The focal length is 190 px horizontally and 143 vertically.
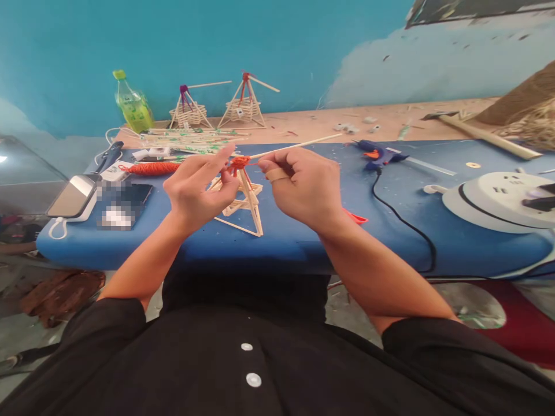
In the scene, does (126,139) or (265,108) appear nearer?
(126,139)

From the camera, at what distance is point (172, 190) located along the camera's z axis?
7.32 inches

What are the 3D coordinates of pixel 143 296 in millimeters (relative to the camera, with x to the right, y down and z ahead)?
(-213, 202, 256)

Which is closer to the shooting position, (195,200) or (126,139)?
(195,200)

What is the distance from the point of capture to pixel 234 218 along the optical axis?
369 millimetres

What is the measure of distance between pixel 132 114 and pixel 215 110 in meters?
0.298

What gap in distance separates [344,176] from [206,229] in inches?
13.64

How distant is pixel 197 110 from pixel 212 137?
12.1cm

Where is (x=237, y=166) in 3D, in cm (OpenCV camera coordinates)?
(-5.0, -7.3, 24.7)

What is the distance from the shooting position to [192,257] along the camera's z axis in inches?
12.95

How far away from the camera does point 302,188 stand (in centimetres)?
23.5

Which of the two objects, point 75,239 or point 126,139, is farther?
point 126,139

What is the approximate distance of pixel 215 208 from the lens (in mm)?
229

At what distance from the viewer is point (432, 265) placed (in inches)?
17.73

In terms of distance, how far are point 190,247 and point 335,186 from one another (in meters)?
0.263

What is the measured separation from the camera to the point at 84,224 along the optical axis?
290 mm

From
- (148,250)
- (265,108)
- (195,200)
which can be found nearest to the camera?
(195,200)

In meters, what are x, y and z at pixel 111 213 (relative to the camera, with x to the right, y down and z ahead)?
(-0.360, 0.019, 0.319)

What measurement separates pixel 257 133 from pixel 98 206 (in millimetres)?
528

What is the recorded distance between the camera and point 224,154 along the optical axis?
0.211 m

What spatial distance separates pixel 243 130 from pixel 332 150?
258 millimetres

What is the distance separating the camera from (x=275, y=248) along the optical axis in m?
0.363

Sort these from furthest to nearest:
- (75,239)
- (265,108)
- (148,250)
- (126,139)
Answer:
(265,108)
(126,139)
(75,239)
(148,250)
